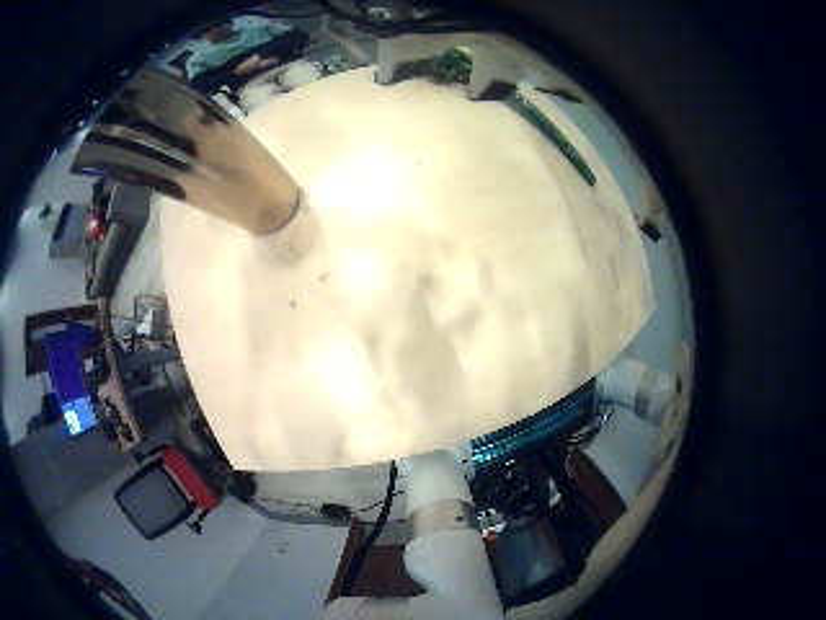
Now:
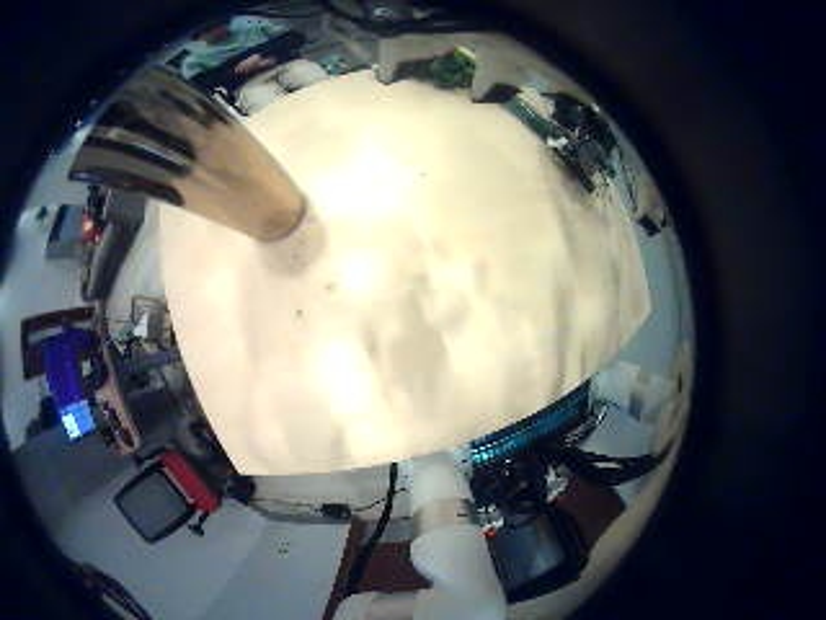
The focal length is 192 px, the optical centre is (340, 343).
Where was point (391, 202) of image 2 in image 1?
[389, 197]
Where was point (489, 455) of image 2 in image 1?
[491, 456]
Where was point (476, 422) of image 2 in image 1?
[477, 421]
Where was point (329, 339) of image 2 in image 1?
[326, 334]
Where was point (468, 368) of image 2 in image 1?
[469, 364]
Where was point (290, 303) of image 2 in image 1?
[288, 298]
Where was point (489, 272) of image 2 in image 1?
[489, 266]
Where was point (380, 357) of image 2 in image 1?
[379, 353]
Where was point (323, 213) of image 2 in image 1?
[322, 208]
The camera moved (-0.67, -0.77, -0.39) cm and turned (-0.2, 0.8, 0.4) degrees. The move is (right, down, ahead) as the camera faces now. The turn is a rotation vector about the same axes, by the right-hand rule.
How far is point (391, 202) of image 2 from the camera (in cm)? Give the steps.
Match in image 1: (389, 197)
Lens distortion: too large to triangulate
Depth by eye: about 21.8 cm
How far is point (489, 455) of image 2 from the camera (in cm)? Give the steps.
Match in image 1: (491, 456)
Lens distortion: too large to triangulate
Depth by eye: about 29.1 cm
